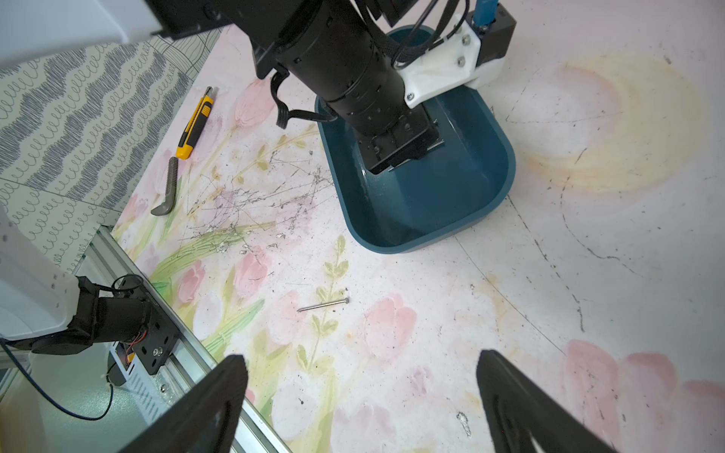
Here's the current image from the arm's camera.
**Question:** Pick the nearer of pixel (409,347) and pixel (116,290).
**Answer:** Pixel (409,347).

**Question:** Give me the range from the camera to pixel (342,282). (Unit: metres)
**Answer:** 0.319 meters.

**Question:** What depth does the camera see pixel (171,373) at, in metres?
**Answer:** 0.386 meters.

